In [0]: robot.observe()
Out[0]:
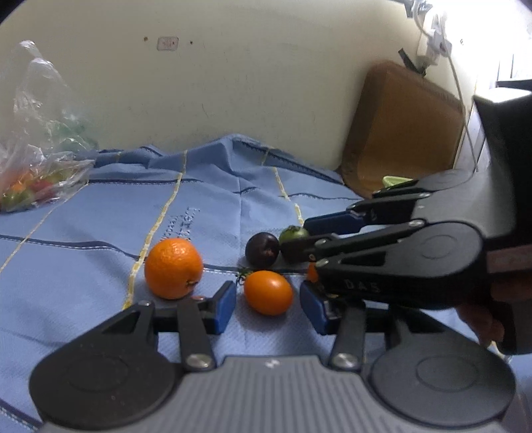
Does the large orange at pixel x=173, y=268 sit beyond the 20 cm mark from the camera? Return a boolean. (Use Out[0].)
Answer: False
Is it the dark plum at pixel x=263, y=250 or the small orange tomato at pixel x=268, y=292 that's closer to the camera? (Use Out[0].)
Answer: small orange tomato
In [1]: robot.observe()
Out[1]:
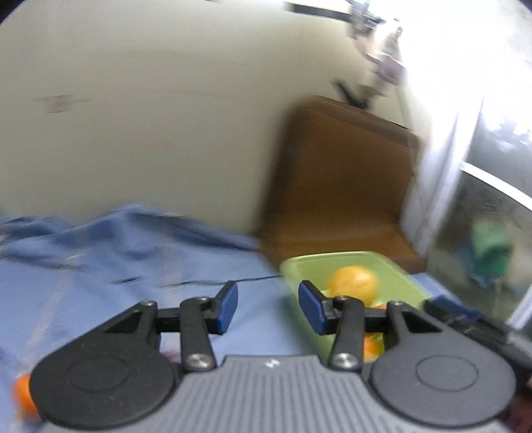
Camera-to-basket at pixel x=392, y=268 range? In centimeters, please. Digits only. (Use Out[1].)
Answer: 33.6
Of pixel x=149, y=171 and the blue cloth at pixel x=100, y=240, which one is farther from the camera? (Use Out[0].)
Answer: pixel x=149, y=171
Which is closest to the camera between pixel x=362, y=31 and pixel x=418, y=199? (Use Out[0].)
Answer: pixel x=418, y=199
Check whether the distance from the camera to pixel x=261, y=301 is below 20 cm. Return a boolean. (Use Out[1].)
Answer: False
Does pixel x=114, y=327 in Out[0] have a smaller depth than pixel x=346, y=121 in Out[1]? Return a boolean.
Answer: True
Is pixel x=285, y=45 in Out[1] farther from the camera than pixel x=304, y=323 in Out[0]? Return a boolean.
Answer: True
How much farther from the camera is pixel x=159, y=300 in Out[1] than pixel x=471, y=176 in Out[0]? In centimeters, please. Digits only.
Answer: 13.7
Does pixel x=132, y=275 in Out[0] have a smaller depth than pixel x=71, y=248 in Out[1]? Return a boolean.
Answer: True
